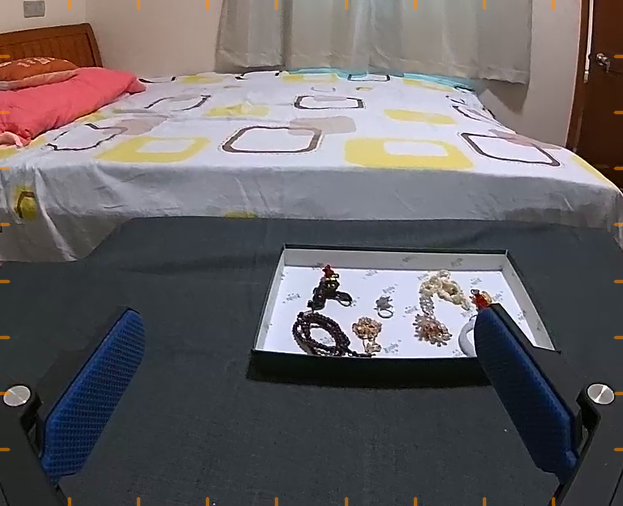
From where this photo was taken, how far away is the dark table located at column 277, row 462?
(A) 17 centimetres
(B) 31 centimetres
B
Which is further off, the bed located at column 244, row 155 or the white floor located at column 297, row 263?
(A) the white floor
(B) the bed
B
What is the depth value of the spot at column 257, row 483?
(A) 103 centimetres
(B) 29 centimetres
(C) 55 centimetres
B
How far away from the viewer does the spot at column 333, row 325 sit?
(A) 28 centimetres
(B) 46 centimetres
B
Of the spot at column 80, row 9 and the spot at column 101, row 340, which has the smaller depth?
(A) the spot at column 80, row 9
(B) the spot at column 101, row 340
B
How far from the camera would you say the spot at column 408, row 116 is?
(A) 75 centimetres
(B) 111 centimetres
B
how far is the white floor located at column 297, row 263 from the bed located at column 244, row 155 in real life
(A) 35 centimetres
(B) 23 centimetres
A
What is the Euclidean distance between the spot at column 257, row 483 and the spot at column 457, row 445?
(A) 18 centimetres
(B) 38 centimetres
A
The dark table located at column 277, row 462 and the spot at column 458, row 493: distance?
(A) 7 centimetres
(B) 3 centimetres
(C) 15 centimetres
C
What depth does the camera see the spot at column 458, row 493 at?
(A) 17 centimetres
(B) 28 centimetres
B
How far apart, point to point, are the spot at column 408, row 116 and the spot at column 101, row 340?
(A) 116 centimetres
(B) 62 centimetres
A
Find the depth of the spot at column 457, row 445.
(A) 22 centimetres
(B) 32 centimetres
B
